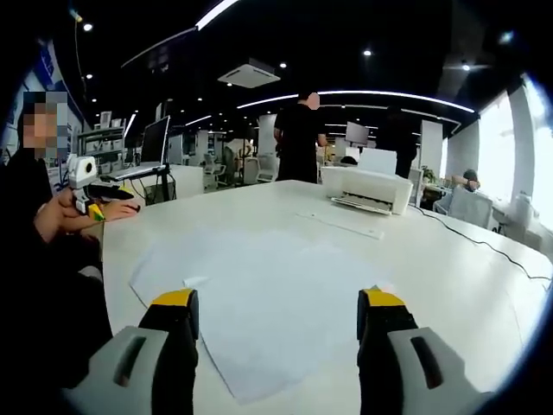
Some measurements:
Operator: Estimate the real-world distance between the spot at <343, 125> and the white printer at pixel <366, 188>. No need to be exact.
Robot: Looks like 4971 millimetres.
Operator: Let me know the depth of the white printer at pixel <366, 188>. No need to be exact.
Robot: Roughly 706 millimetres.
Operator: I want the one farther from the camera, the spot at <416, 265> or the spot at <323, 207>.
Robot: The spot at <323, 207>, by depth.
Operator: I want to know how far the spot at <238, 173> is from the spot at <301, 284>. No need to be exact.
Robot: They're about 4638 millimetres apart.
